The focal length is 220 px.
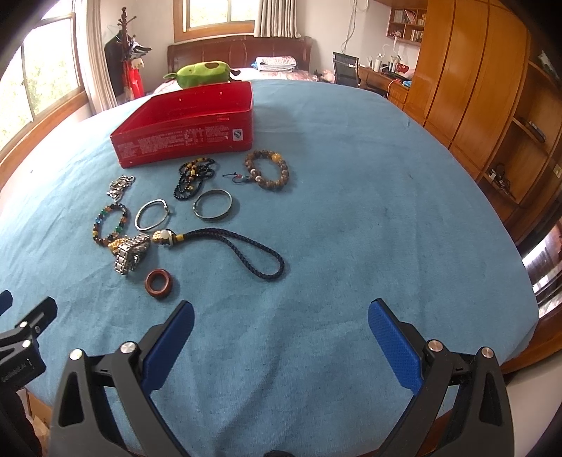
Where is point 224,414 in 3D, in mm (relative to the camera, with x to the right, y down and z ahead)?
(-44, 137, 124)

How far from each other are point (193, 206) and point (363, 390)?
26.2 centimetres

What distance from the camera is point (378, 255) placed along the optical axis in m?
0.22

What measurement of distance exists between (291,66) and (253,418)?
2.66 m

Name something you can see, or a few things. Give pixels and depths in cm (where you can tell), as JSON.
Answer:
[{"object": "metal watch", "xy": [131, 256], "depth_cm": 18.4}, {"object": "braided cord charm", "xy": [246, 250]}, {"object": "open red tin", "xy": [190, 134], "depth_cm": 27.9}, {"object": "brown wooden ring", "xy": [160, 278]}]

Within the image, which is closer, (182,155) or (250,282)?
(250,282)

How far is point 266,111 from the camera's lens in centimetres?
43.1

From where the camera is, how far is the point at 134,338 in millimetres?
150

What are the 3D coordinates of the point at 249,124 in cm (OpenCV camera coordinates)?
(-4.7, -17.4, 28.9)

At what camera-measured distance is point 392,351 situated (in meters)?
0.08

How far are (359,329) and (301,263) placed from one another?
8.5cm

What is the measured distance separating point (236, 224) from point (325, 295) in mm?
120

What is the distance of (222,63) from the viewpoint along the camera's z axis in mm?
526

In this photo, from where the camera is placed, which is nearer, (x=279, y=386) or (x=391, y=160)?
(x=279, y=386)

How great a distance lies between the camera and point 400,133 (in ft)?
1.44

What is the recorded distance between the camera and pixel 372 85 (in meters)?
1.78

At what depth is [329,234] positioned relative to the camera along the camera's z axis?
233 mm

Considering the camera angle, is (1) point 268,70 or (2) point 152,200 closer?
(2) point 152,200
